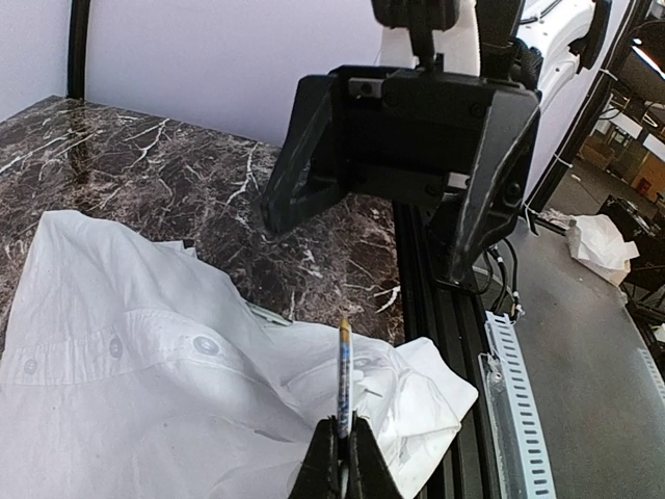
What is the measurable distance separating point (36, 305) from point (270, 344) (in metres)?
0.207

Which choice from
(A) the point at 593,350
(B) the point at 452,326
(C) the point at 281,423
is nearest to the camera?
(C) the point at 281,423

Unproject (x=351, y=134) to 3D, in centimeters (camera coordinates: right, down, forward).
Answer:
(1.3, -5.7, 17.4)

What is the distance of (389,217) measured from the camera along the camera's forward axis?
1.686ft

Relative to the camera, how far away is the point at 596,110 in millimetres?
504

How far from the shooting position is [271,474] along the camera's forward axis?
184 mm

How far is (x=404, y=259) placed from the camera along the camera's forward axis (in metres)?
0.450

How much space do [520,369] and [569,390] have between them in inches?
3.34

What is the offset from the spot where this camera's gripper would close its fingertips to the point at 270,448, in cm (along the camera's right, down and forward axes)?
(-3.8, 7.2, 10.6)

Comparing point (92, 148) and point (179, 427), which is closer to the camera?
point (179, 427)

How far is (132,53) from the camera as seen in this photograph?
1.791 feet

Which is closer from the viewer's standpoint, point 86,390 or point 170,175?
point 86,390

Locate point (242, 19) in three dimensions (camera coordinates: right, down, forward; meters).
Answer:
(-0.141, -0.384, 0.503)

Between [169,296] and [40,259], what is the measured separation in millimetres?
144

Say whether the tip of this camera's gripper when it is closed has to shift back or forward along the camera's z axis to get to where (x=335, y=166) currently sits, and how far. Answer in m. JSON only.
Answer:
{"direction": "forward", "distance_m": 0.076}

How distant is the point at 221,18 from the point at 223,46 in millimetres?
52

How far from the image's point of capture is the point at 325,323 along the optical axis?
33.2cm

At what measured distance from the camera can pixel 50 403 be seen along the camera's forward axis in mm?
182

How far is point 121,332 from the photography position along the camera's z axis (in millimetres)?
223

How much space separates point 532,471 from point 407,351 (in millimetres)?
177

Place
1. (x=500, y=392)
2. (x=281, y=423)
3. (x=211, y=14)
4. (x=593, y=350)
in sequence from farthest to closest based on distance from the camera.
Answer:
(x=211, y=14) → (x=593, y=350) → (x=500, y=392) → (x=281, y=423)

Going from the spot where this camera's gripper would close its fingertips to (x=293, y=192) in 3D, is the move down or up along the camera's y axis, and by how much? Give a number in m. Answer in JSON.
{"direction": "up", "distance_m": 0.076}

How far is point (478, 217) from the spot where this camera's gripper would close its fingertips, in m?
0.078

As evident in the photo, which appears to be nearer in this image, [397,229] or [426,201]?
[426,201]

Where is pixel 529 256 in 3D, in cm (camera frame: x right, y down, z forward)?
(35.9, 1.4, 56.1)

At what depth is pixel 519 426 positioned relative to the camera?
0.948ft

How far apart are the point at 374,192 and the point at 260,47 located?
48.4cm
